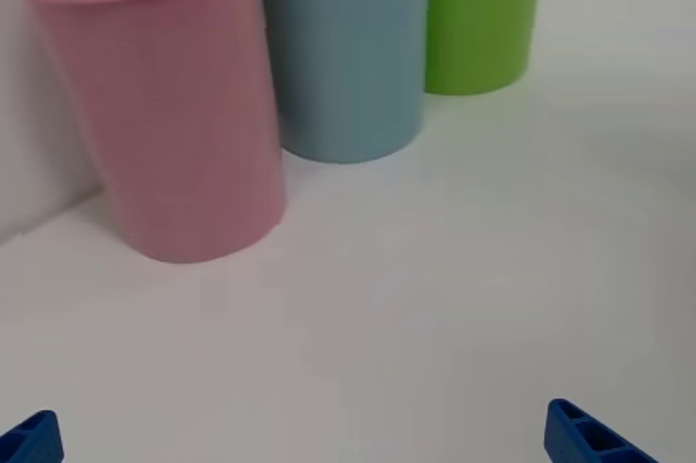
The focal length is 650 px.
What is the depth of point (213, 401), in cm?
42.8
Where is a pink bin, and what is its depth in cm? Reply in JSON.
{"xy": [164, 53], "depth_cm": 40.4}
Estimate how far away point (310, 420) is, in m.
0.407
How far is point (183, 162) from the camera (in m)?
0.464
